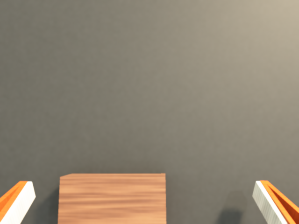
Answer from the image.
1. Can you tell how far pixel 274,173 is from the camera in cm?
About 12.8 centimeters
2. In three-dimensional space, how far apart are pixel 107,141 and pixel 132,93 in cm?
About 3.2 centimeters
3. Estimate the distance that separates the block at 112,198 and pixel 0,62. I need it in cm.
About 11.0 centimeters
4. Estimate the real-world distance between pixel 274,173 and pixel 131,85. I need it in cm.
About 9.3 centimeters
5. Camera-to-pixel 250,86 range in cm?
About 13.6 centimeters
